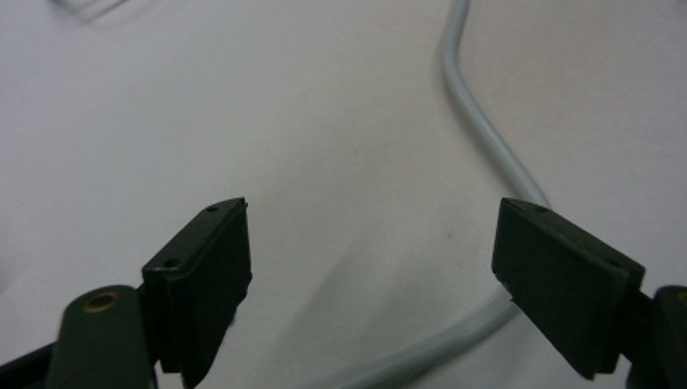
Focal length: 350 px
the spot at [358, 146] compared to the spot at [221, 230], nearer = the spot at [221, 230]
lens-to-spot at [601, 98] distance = 6.7in
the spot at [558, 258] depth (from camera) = 2.9in
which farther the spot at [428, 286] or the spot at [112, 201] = the spot at [112, 201]
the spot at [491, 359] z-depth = 4.6in
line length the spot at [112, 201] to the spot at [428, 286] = 6.0in
